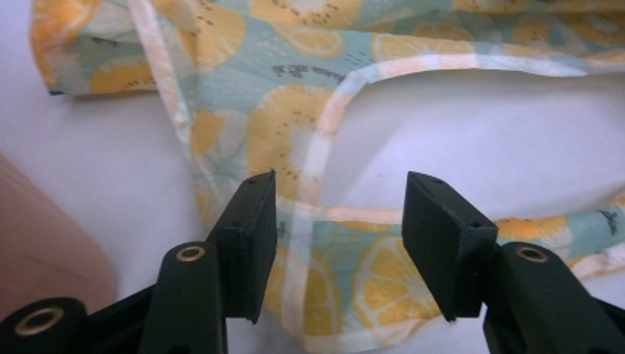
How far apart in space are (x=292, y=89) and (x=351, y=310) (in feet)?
0.302

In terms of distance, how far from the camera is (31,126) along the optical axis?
0.486ft

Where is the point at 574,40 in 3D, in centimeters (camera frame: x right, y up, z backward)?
(15.9, 8.3, -19.3)

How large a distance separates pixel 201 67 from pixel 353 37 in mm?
73

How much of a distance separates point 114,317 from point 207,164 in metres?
0.068

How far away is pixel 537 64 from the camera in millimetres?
173

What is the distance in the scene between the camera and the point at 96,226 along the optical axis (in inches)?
5.15

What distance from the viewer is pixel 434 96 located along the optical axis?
0.171 m

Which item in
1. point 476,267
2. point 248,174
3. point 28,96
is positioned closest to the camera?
point 476,267

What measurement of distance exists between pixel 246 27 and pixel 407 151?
0.094m

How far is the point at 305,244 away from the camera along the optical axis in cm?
10.6

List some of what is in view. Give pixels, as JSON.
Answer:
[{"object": "strap", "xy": [325, 140]}]

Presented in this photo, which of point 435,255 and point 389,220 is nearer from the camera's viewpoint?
point 435,255

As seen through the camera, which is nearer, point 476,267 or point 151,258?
point 476,267

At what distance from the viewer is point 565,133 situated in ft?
0.549

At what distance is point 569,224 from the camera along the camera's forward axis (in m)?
0.115

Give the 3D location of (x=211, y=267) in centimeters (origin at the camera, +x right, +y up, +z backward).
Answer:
(-2.0, -1.8, -6.3)

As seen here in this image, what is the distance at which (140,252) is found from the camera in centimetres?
12.7
